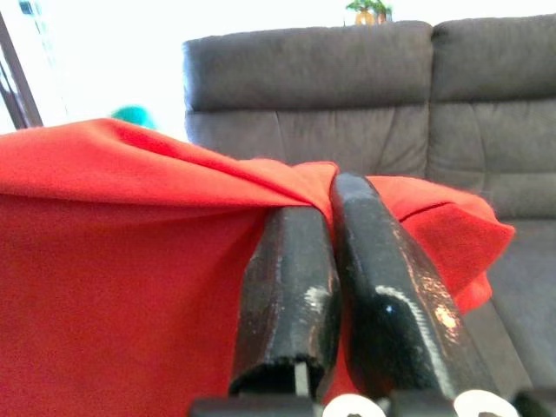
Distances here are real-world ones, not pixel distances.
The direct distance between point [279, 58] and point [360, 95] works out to 23 cm.
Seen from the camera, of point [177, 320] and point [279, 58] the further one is point [279, 58].
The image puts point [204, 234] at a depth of 9 cm.
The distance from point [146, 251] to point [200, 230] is 2 cm.
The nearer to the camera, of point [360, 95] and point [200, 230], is point [200, 230].
